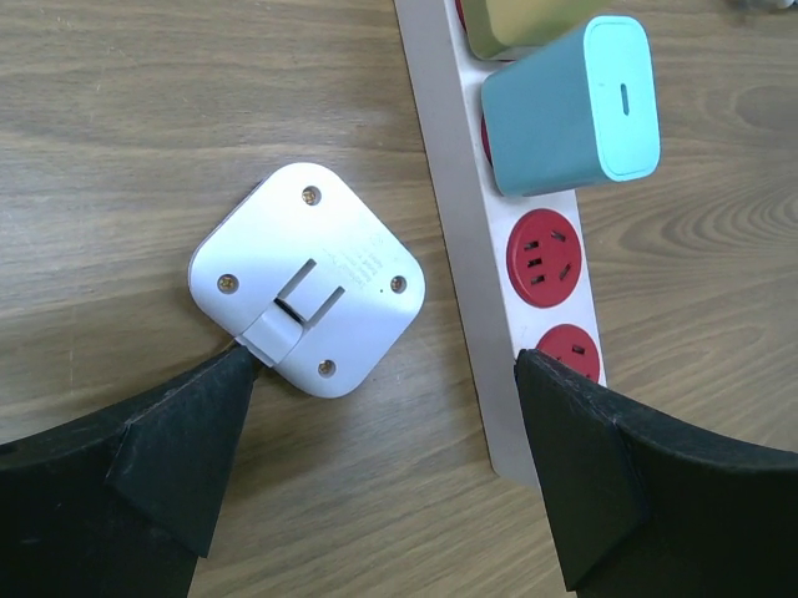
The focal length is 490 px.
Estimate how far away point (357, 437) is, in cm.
17.7
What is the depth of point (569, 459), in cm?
10.7
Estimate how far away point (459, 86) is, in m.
0.163
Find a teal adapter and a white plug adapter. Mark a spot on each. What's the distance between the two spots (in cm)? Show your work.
Teal adapter: pixel (571, 121), depth ≈ 13.1 cm
White plug adapter: pixel (301, 274), depth ≈ 14.6 cm
Gap across the image ≈ 8.6 cm
Depth gap = 14.6 - 13.1 = 1.5 cm
Straight-line distance = √(gap across the image² + depth gap²) = √(8.6² + 1.5²) = 8.7 cm
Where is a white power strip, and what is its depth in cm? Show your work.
Position in the image: (503, 324)
Edge pixels: (447, 247), (579, 219)
Span in the image = √((579 - 447)² + (247 - 219)²) = 135 px
Actual span ≈ 5.2 cm
Distance = focal length · actual span / span in the image = 490 · 5.2 / 135 = 18.9 cm
